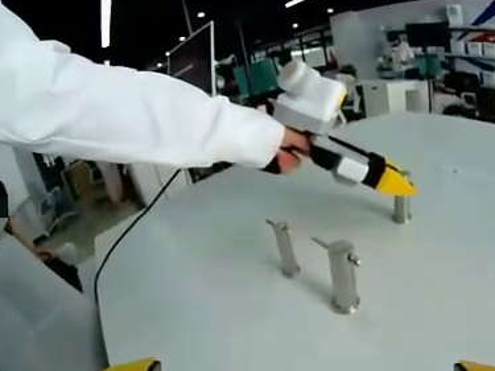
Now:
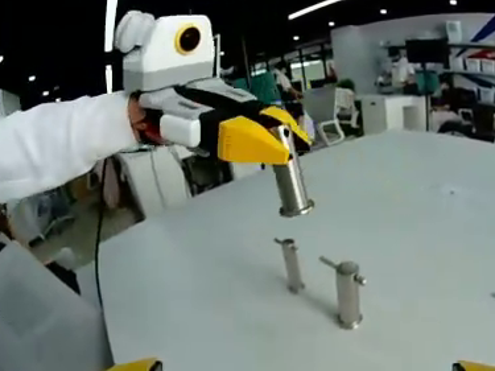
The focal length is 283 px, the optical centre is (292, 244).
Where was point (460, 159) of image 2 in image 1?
[462, 139]
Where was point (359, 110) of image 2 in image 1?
[361, 95]
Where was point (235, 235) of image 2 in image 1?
[232, 221]
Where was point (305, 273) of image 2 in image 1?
[299, 255]
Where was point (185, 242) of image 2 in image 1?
[182, 230]
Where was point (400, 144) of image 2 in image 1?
[403, 125]
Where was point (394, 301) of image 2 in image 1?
[393, 284]
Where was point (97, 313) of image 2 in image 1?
[94, 305]
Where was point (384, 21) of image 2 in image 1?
[384, 6]
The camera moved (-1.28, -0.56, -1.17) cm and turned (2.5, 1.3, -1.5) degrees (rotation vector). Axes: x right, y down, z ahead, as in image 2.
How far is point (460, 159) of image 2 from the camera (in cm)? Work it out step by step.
Same point in image 1: (462, 139)
Lens distortion: too large to triangulate
Depth ≈ 64.5 cm
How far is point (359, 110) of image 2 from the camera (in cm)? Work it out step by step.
Same point in image 1: (361, 95)
Lens distortion: too large to triangulate
Depth ≈ 326.9 cm
